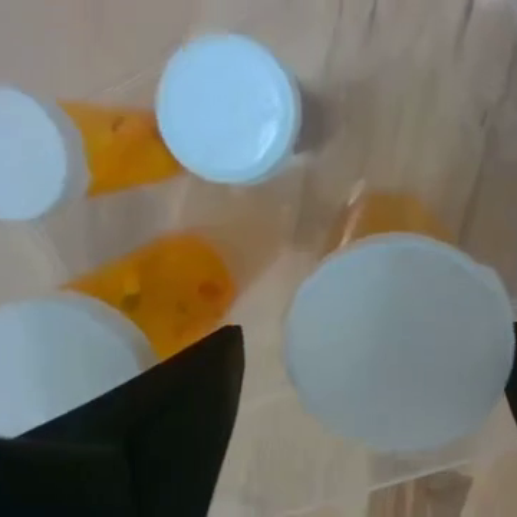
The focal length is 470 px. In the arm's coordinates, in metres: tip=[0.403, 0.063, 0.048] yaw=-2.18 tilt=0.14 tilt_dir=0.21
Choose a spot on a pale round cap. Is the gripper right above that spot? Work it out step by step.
Pale round cap: pixel (15, 145)
Spot straight below the gripper: (367, 344)
Error right in the image ≈ -0.066 m
Error up in the image ≈ 0.045 m
Image right, in the arm's axes = (cos(yaw), sin(yaw)) = (cos(-2.18), sin(-2.18)) = (-0.572, -0.820)
Image up, in the arm's axes = (-sin(yaw), cos(yaw)) = (0.820, -0.572)
Move = error right · image right + error up · image up = -0.066 · (-0.572, -0.820) + 0.045 · (0.820, -0.572) = (0.075, 0.028) m
Goal = tip + move = (0.403, 0.063) + (0.075, 0.028) = (0.478, 0.091) m
Distance to move = √(0.075² + 0.028²) = 0.080 m
Lined up (within 0.02 m)? 0.080 ≥ 0.02, so no
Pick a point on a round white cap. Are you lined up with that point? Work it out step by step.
Round white cap: pixel (229, 98)
Spot straight below the gripper: (367, 344)
Error right in the image ≈ -0.024 m
Error up in the image ≈ 0.052 m
Image right, in the arm's axes = (cos(yaw), sin(yaw)) = (cos(-2.18), sin(-2.18)) = (-0.572, -0.820)
Image up, in the arm's axes = (-sin(yaw), cos(yaw)) = (0.820, -0.572)
Move = error right · image right + error up · image up = -0.024 · (-0.572, -0.820) + 0.052 · (0.820, -0.572) = (0.056, -0.010) m
Goal = tip + move = (0.403, 0.063) + (0.056, -0.010) = (0.459, 0.053) m
Distance to move = √(0.056² + (-0.010)²) = 0.057 m
Lined up (within 0.02 m)? 0.057 ≥ 0.02, so no
